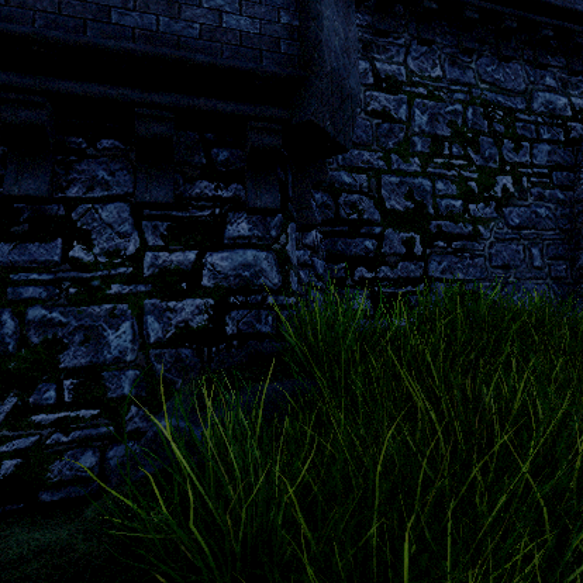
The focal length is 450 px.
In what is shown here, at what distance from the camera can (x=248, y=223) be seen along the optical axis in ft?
15.3

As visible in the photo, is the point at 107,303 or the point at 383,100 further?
the point at 383,100

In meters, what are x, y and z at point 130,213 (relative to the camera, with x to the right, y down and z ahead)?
(-1.47, -0.74, 4.42)

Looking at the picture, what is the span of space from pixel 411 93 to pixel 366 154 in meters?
1.74

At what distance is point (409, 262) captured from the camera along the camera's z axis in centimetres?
809

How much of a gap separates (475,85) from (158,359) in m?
8.49

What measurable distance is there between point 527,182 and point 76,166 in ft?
27.6

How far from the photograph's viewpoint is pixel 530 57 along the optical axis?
939cm

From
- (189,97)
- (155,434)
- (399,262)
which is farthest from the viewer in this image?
(399,262)

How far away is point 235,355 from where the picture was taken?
447 cm

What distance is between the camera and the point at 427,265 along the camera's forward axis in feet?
26.8

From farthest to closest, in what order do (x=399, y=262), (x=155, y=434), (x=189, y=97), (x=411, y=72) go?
(x=411, y=72) → (x=399, y=262) → (x=189, y=97) → (x=155, y=434)

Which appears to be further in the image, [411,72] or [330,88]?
[411,72]

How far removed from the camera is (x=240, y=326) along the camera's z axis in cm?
452

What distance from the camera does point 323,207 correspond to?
7.85 m

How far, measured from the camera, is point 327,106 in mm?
4508

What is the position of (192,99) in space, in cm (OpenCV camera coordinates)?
(-90, -179, 425)

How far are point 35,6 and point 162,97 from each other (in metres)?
1.18

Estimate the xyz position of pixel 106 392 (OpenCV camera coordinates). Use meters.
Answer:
(-1.57, 0.86, 4.21)

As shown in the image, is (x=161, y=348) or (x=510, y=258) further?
(x=510, y=258)

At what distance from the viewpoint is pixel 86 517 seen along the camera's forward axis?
3.06 m

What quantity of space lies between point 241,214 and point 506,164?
6.83 m

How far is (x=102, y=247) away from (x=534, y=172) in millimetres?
8642
